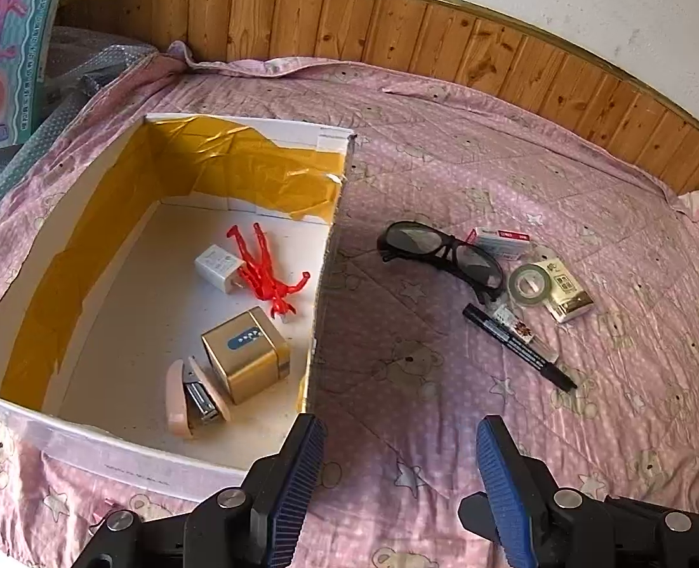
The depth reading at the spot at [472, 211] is 49.4 centimetres.
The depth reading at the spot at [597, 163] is 69.1 centimetres.
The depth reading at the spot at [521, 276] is 40.6 centimetres.
